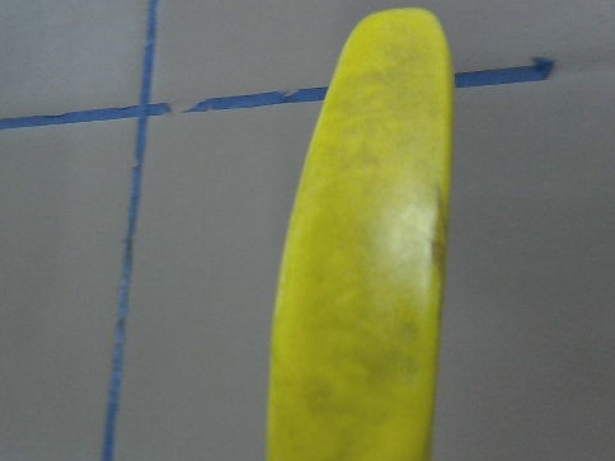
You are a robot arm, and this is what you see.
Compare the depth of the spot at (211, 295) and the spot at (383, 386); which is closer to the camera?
The spot at (383, 386).
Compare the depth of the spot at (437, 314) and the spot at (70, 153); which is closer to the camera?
The spot at (437, 314).
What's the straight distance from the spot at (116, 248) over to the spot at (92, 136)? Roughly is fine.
About 104 mm.
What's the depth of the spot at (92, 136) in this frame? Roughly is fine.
About 497 mm.
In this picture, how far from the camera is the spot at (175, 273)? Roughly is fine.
About 443 mm.
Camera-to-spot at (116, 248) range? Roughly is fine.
About 469 mm.
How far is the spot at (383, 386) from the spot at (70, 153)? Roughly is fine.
About 461 mm.
